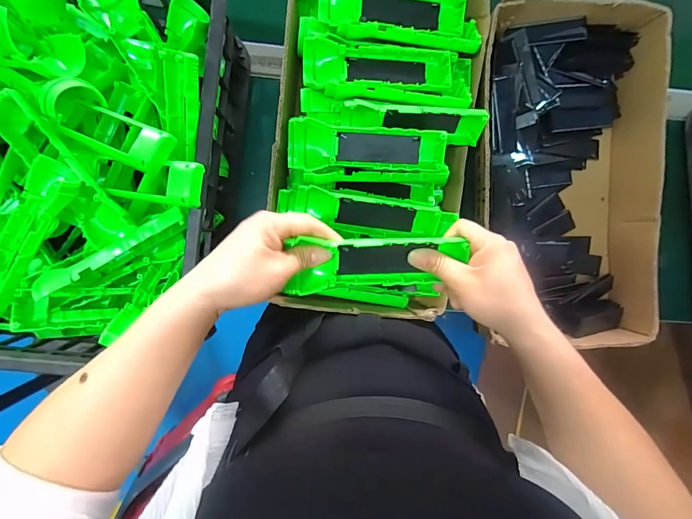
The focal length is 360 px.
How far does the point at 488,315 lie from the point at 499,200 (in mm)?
263

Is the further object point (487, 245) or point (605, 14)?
point (605, 14)

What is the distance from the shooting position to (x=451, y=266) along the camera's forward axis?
0.311 m

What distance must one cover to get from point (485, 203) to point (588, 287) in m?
0.210

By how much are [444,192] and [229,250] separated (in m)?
0.295

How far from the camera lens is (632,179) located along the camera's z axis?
1.588 feet

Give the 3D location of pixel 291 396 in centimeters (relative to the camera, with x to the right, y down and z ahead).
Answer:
(-4.4, 11.1, 29.2)

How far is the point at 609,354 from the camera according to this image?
768 mm

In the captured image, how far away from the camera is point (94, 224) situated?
14.29 inches

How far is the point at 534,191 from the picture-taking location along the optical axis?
1.631 ft

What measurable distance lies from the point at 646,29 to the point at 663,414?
0.636 metres

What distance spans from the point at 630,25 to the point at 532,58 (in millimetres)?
136

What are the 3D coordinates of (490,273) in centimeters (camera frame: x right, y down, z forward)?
(11.6, 1.1, 29.1)

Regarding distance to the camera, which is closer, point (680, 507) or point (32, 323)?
point (680, 507)

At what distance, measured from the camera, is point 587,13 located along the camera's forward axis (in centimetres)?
43.6

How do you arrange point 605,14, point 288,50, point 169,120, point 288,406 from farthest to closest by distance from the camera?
1. point 605,14
2. point 288,50
3. point 169,120
4. point 288,406

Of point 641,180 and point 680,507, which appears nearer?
point 680,507

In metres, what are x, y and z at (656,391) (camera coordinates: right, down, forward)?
(0.579, 0.246, 0.672)

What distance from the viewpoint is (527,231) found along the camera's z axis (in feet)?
1.652

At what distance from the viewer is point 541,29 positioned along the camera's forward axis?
461 mm

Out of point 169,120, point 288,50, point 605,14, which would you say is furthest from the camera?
point 605,14

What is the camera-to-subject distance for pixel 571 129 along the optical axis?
1.602ft

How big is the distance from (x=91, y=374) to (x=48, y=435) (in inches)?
1.79
